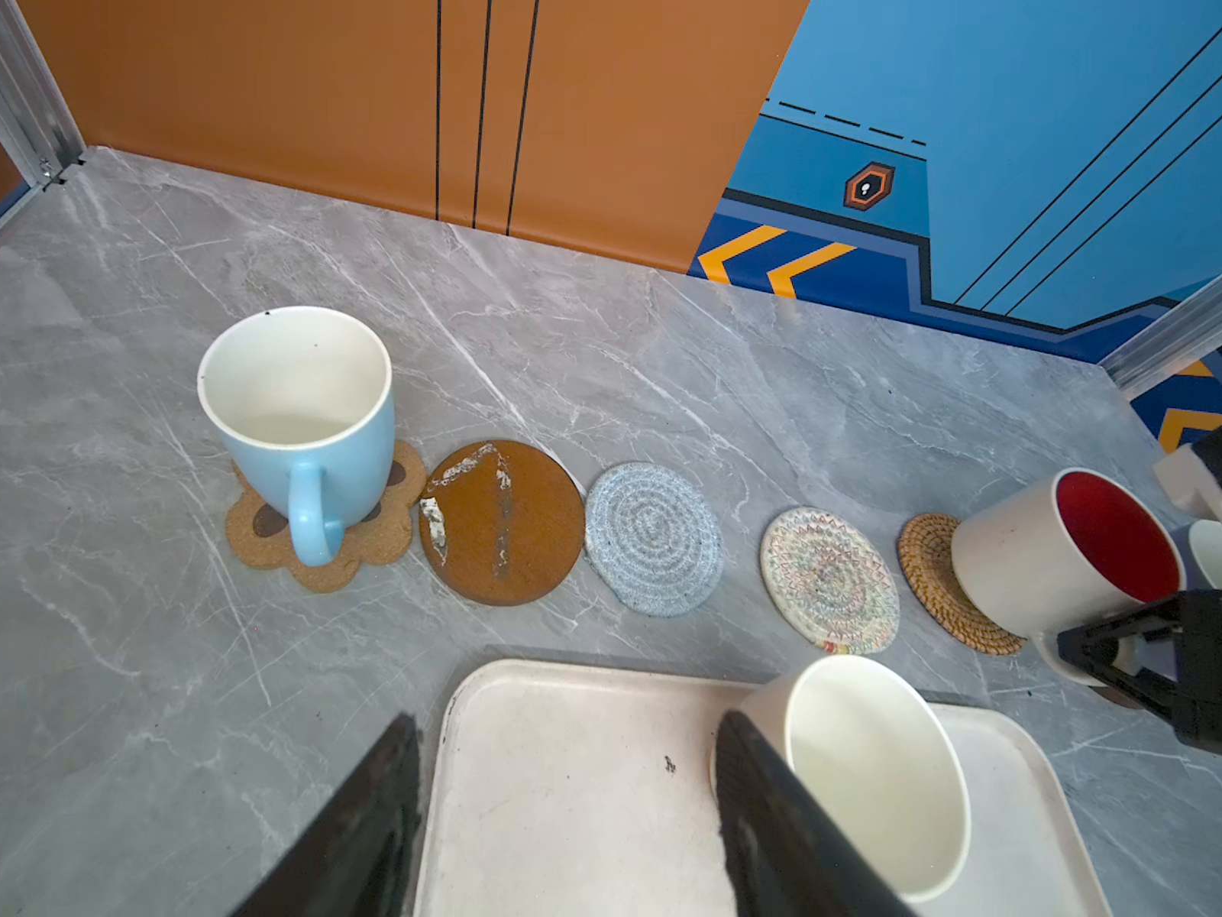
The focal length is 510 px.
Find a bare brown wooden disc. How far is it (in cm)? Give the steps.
Position in the image: (499, 498)
Endpoints: (499, 605), (505, 440)
Size in pixels = √((505 − 499)² + (605 − 440)²) = 165 px
Physical size ≈ 10.9 cm
Depth = focal length × physical size ÷ size in pixels = 510 × 10.9 ÷ 165 = 33.7 cm
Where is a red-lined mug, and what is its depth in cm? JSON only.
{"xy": [1065, 555], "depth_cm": 30.5}
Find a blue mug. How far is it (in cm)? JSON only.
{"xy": [295, 396], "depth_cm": 29.2}
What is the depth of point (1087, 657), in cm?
30.7
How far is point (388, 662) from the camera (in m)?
0.288
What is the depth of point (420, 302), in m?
0.439
